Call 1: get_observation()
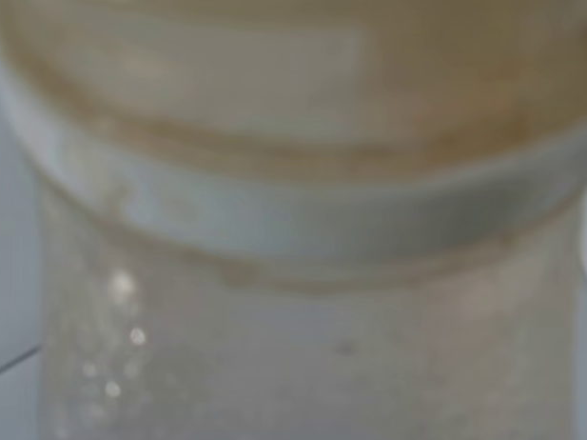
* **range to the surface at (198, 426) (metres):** 0.144
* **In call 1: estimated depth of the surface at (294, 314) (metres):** 0.164
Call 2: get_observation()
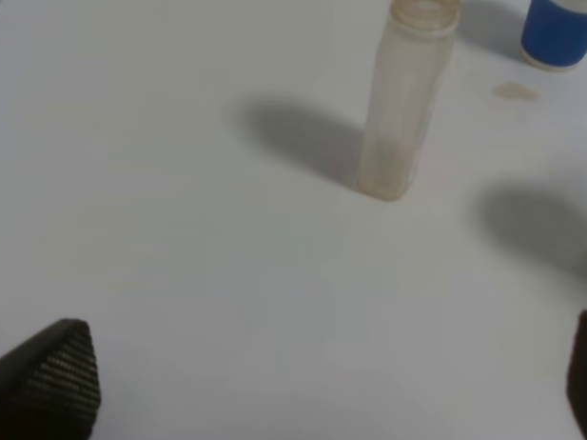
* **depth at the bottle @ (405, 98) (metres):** 0.374
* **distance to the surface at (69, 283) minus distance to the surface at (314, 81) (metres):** -0.150
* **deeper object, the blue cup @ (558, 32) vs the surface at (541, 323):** blue cup @ (558, 32)
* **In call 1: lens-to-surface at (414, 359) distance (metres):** 0.160
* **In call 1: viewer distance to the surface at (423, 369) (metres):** 0.158
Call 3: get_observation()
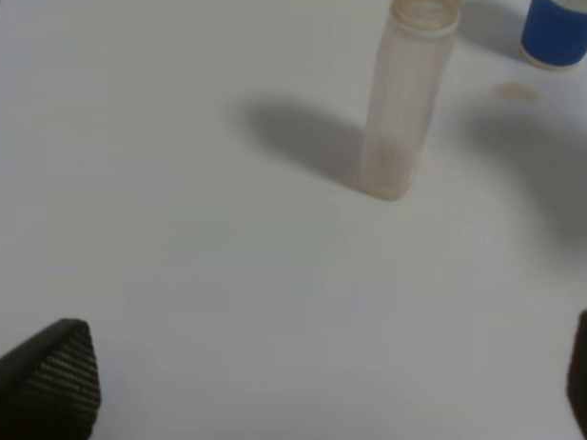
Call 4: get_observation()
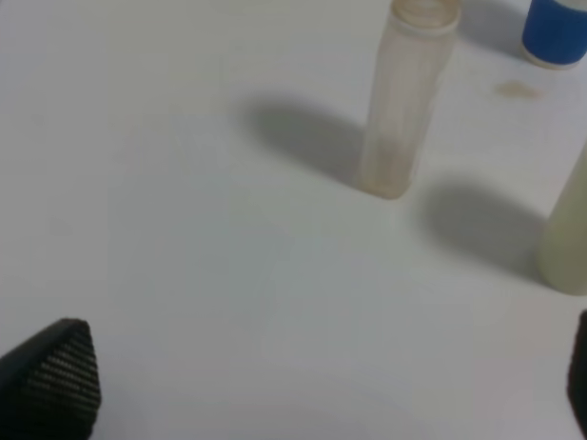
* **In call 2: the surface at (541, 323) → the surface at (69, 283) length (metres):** 0.311
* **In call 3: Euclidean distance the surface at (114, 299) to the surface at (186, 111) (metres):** 0.188
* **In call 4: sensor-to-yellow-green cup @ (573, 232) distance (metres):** 0.368
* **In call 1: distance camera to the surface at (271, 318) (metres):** 0.162
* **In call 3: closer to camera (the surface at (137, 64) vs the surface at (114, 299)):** surface at (114, 299)
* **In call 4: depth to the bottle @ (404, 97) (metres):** 0.375
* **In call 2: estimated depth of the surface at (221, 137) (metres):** 0.478
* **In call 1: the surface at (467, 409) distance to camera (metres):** 0.152
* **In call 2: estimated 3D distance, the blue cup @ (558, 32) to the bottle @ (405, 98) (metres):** 0.232
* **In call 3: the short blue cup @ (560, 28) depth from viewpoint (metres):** 0.512
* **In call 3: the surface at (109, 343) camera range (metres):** 0.356
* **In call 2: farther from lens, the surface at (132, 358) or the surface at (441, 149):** surface at (441, 149)
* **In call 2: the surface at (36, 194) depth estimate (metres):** 0.428
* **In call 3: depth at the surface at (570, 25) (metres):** 0.505
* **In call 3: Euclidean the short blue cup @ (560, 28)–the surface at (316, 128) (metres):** 0.235
